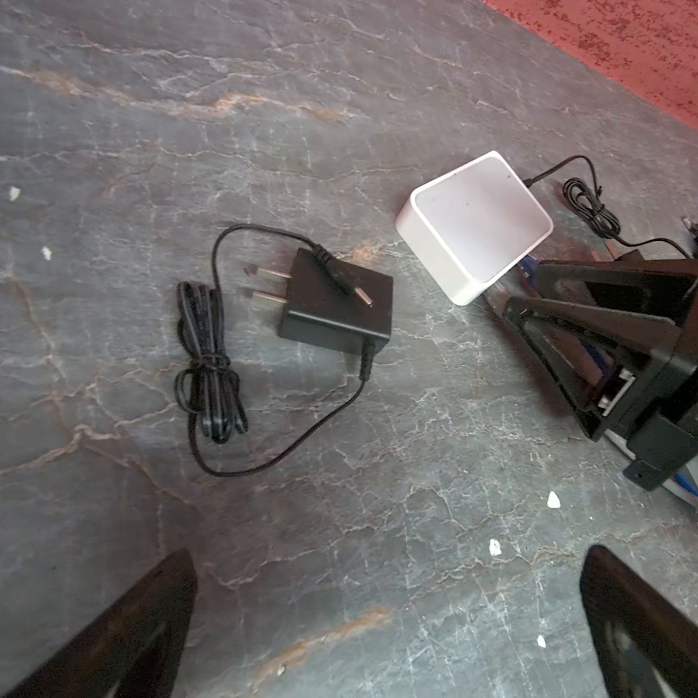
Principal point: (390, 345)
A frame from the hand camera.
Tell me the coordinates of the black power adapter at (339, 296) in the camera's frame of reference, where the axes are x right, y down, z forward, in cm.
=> [-2.2, -2.1, 18.0]
